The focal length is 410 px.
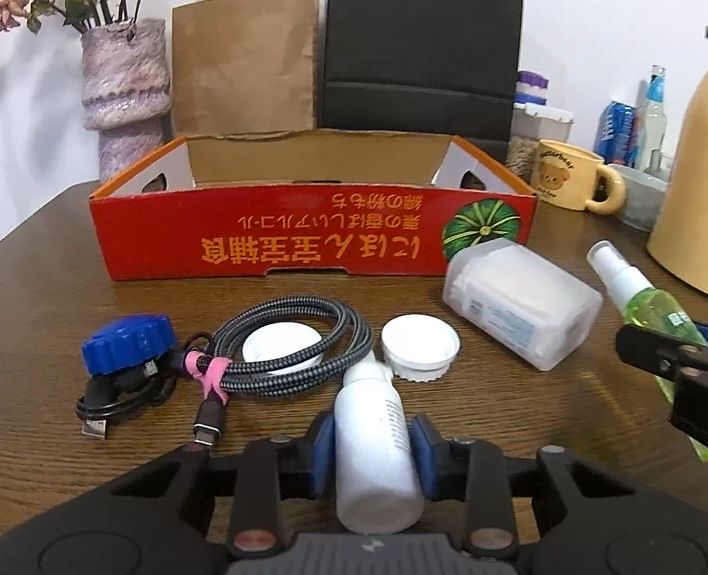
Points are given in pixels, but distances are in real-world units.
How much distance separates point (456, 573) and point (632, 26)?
874mm

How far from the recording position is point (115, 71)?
40.4 cm

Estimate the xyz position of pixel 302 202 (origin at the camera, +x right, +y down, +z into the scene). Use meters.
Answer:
(-0.034, -0.056, 0.261)

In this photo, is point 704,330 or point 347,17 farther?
point 347,17

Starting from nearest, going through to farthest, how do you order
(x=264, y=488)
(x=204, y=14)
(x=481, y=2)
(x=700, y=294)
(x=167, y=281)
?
(x=264, y=488)
(x=167, y=281)
(x=700, y=294)
(x=481, y=2)
(x=204, y=14)

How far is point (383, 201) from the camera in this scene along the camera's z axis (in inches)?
10.40

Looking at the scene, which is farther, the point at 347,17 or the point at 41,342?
the point at 347,17

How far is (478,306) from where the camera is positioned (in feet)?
0.75

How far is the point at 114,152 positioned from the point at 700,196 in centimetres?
71.5

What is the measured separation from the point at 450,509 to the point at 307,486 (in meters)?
0.08

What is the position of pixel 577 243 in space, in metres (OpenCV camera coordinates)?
(0.236, -0.051, 0.384)

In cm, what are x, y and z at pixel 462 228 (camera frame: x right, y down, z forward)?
(7.6, -4.2, 27.8)

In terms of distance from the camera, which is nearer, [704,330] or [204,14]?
[704,330]

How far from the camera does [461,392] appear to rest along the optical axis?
0.20 m

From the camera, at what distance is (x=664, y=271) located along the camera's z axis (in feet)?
1.15

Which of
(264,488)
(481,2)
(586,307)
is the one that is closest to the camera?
(264,488)

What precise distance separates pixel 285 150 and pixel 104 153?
277 mm

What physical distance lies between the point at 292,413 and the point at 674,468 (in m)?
0.21

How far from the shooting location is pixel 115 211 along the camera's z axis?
0.25 metres

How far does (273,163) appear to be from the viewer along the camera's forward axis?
46.9 centimetres

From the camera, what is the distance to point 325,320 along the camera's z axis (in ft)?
0.80

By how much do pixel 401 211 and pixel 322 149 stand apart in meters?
0.24

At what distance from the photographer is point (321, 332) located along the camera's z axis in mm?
234
